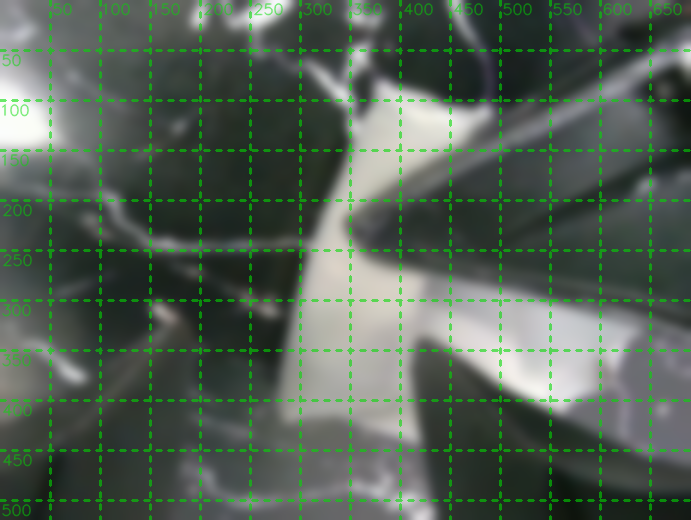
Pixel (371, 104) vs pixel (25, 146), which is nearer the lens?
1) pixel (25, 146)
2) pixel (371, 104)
1
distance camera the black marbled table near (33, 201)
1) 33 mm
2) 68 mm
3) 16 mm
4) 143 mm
4
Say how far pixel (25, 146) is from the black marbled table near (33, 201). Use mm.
13 mm.
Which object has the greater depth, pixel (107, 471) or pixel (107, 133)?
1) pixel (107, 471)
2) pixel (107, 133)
2
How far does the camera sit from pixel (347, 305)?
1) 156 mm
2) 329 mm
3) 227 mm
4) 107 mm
1
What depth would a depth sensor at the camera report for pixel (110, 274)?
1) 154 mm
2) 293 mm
1
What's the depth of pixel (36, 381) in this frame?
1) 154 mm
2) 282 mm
1
